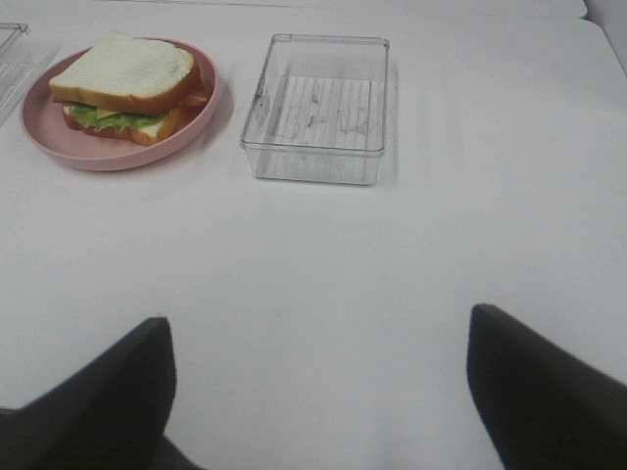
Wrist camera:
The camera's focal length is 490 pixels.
So how far away from us is the spot at column 160, row 280 in this picture? Tell me briefly. 40.9 cm from the camera.
Does the spot at column 402, row 396 appear closer to the camera than the spot at column 583, row 282 in this picture? (Y/N) Y
Which is at a greater distance from the camera, the spot at column 538, row 86 or the spot at column 329, row 367? Tell me briefly. I'd go with the spot at column 538, row 86.
What's the depth to the spot at column 249, row 300? Tell me briefly. It's 39.5 cm away.
